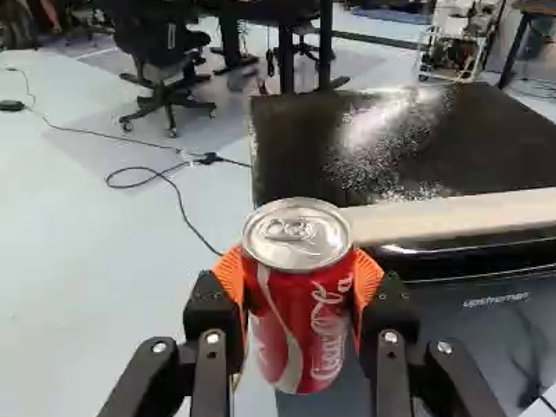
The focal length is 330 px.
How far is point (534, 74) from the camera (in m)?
2.96
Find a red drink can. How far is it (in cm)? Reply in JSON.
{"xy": [297, 250], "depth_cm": 15.3}
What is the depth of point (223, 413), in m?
0.10
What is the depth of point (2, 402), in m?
0.90
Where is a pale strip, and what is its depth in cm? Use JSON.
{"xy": [553, 205], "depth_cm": 35.3}
